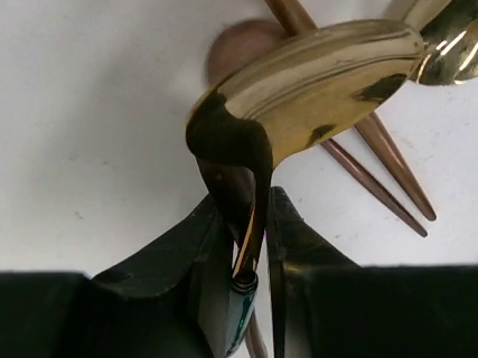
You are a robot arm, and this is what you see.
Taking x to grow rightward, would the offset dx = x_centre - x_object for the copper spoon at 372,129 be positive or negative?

negative

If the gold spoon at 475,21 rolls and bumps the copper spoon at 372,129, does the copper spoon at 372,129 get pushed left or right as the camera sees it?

left

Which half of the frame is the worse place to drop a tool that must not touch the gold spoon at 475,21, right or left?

right

